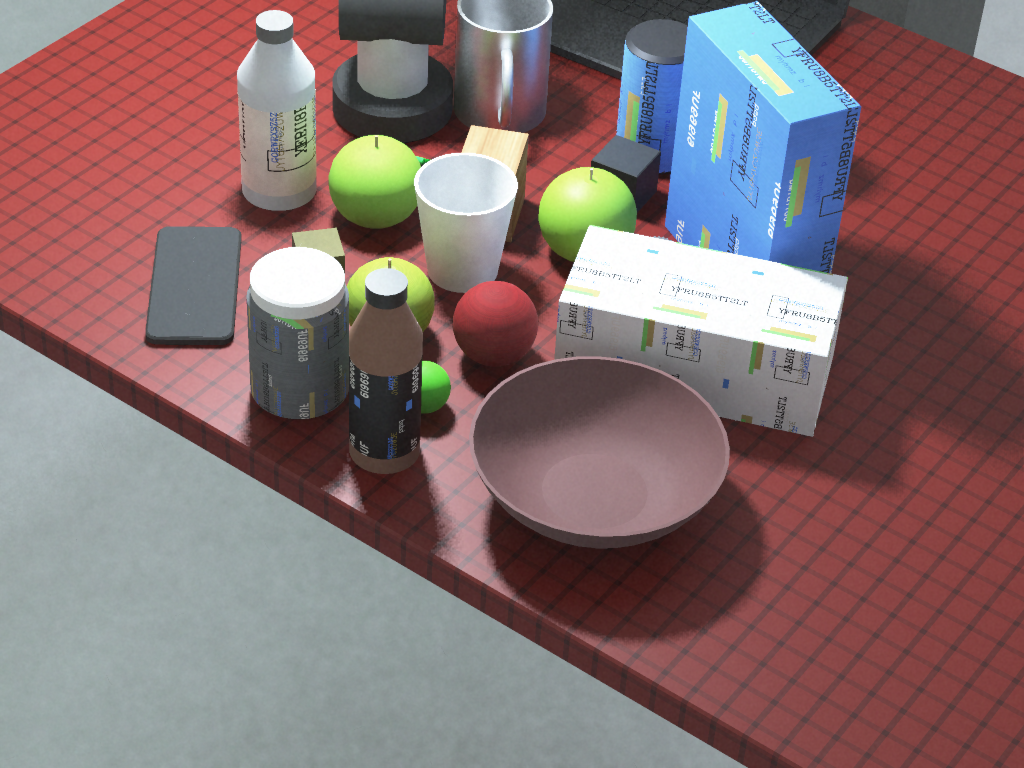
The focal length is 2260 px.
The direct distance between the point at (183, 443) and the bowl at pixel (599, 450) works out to 1.37m.
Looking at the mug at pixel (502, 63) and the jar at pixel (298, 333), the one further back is the mug.
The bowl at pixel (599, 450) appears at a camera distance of 1.70m.
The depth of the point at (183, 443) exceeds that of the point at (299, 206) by 1.07m.
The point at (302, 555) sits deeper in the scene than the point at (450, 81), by 0.84m.
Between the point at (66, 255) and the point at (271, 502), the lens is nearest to the point at (66, 255).
